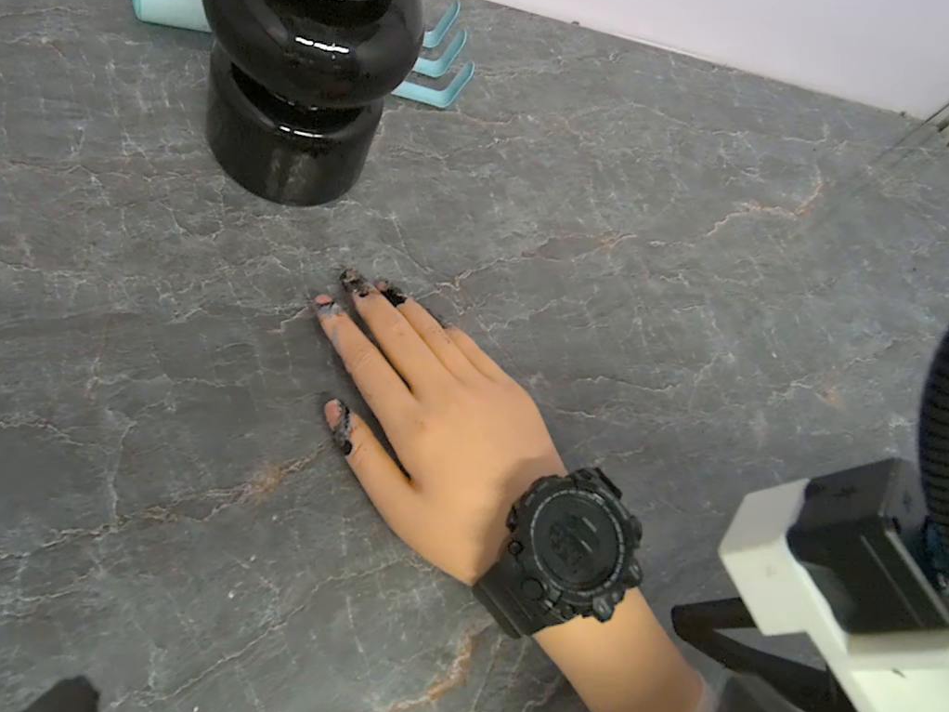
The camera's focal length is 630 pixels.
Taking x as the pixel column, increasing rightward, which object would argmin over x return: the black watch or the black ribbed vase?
the black ribbed vase
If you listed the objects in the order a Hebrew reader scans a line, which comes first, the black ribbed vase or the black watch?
the black watch
